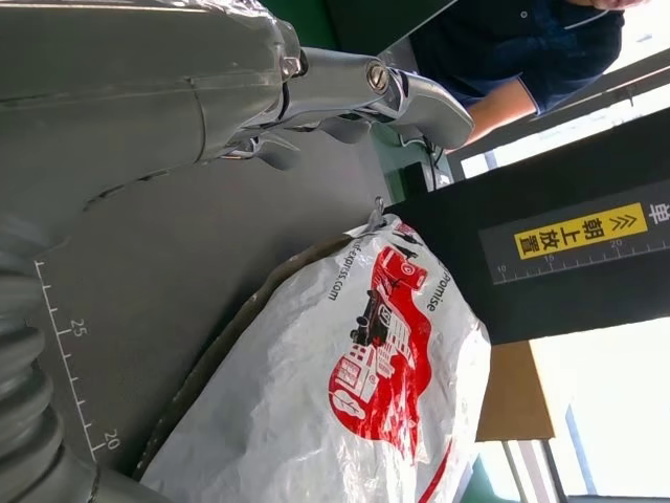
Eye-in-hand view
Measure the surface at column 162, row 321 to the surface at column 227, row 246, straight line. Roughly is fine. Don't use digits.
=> Seven centimetres.
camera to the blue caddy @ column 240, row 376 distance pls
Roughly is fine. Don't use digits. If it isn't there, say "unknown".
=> unknown
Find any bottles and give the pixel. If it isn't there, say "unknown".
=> unknown
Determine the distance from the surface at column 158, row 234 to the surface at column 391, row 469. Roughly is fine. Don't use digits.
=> Sixteen centimetres.
